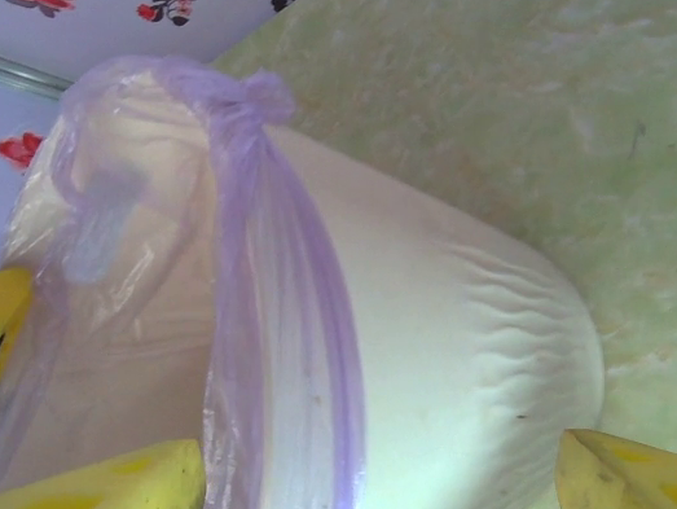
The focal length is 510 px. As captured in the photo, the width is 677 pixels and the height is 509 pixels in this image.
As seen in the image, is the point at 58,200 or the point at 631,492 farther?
the point at 58,200

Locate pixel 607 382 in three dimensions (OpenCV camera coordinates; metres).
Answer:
(0.183, 0.087, 0.329)

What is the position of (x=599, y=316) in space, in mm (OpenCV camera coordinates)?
(183, 43, 340)

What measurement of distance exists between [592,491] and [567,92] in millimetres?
370

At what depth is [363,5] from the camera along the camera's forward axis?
54.9 centimetres

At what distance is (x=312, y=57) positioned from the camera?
23.64 inches

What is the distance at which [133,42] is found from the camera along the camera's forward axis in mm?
758

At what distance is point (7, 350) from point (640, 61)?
43.7 cm

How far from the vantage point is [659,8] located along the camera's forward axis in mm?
335

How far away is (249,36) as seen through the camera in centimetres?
70.5

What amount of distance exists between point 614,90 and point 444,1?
19.6 centimetres

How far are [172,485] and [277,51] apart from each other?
0.65m

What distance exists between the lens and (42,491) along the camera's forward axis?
6.7 cm

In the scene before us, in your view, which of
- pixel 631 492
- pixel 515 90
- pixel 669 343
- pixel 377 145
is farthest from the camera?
pixel 377 145

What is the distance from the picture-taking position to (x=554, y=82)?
38.3 centimetres

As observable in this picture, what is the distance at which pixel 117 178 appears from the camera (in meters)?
0.26

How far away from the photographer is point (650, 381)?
312mm

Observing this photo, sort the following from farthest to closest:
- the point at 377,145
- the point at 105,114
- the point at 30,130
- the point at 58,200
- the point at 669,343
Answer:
the point at 30,130
the point at 377,145
the point at 669,343
the point at 58,200
the point at 105,114

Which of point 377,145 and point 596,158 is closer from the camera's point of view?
point 596,158

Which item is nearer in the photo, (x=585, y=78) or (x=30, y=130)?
(x=585, y=78)

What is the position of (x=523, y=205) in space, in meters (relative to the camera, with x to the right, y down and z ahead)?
(0.146, -0.039, 0.390)

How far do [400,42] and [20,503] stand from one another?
0.51 metres

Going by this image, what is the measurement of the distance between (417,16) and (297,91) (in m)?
0.18
